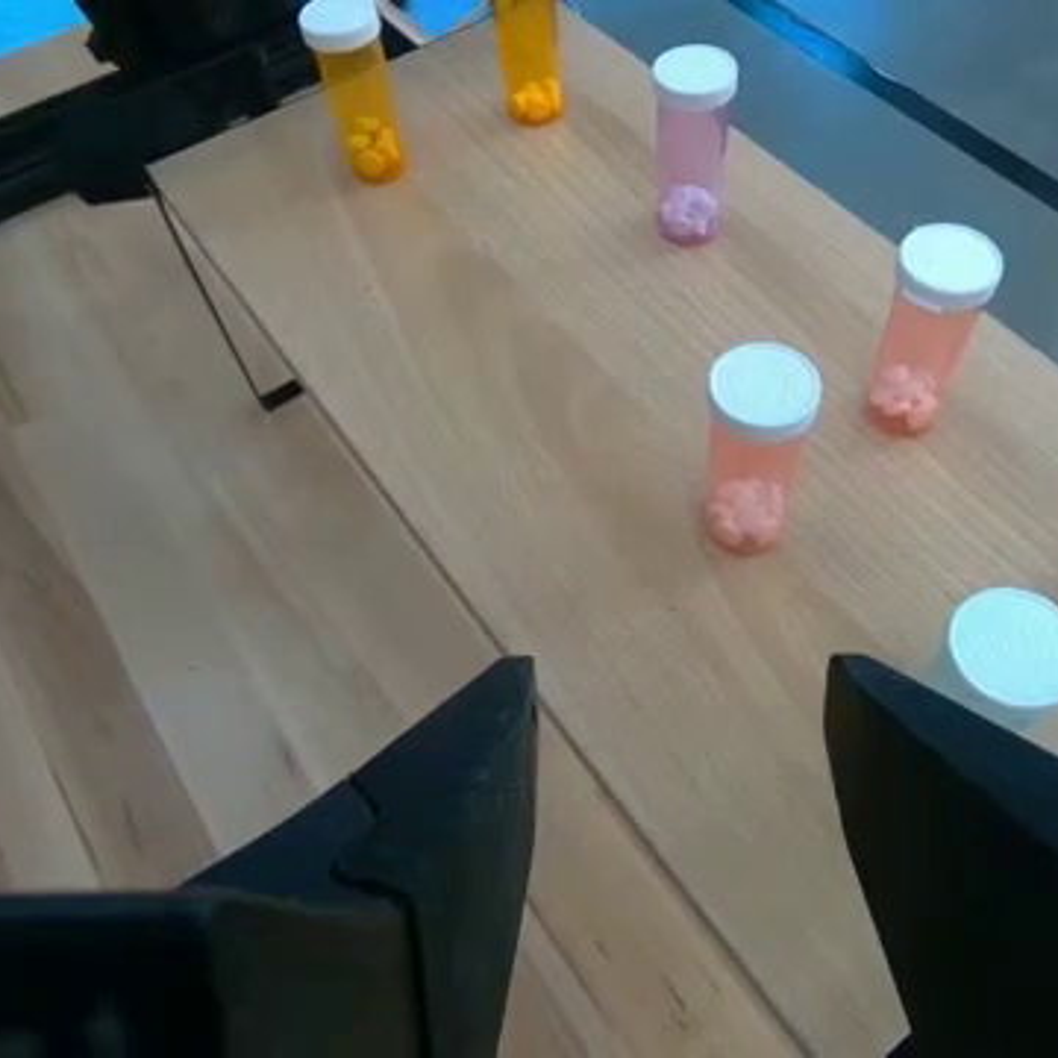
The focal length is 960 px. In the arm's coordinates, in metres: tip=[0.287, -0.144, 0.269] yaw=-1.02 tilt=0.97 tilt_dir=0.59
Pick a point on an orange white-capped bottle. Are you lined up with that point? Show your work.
Orange white-capped bottle: pixel (759, 383)
Where the gripper would land if it went straight down: (680, 1031)
Gap right in the image ≈ 0.022 m
Gap up in the image ≈ 0.111 m
Image right, in the arm's axes = (cos(yaw), sin(yaw)) = (cos(-1.02), sin(-1.02)) = (0.523, -0.852)
Image up, in the arm's axes = (-sin(yaw), cos(yaw)) = (0.852, 0.523)
Move = gap right * image right + gap up * image up = 0.022 * (0.523, -0.852) + 0.111 * (0.852, 0.523) = (0.106, 0.039) m
New position = tip + move = (0.287, -0.144) + (0.106, 0.039) = (0.393, -0.105) m
Length of the move = sqrt(0.106^2 + 0.039^2) = 0.113 m
Lined up (within 0.02 m)? 0.113 >= 0.02, so no
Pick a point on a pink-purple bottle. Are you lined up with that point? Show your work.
Pink-purple bottle: pixel (695, 72)
Where the gripper would land if it went straight down: (680, 1031)
Gap right in the image ≈ 0.014 m
Gap up in the image ≈ 0.237 m
Image right, in the arm's axes = (cos(yaw), sin(yaw)) = (cos(-1.02), sin(-1.02)) = (0.523, -0.852)
Image up, in the arm's axes = (-sin(yaw), cos(yaw)) = (0.852, 0.523)
Move = gap right * image right + gap up * image up = 0.014 * (0.523, -0.852) + 0.237 * (0.852, 0.523) = (0.209, 0.112) m
New position = tip + move = (0.287, -0.144) + (0.209, 0.112) = (0.496, -0.032) m
Length of the move = sqrt(0.209^2 + 0.112^2) = 0.237 m
Lined up (within 0.02 m)? 0.237 >= 0.02, so no
